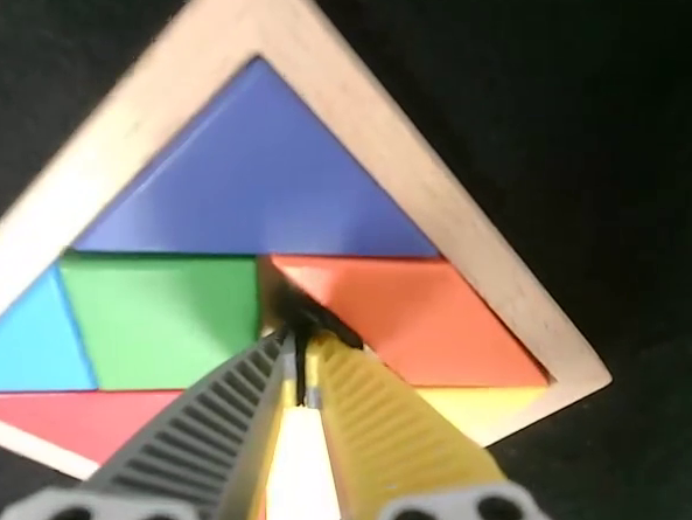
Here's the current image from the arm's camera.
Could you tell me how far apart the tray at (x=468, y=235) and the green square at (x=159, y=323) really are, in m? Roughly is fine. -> Approximately 0.06 meters.
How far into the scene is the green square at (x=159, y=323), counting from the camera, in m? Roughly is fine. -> Approximately 0.11 meters.
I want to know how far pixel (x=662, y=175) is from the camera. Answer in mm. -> Approximately 97 millimeters.
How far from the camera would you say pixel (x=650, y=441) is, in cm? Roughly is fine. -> Approximately 15 centimeters.
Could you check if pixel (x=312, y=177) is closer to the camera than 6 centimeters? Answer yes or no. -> No.
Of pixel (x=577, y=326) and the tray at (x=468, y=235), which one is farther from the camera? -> Pixel (x=577, y=326).
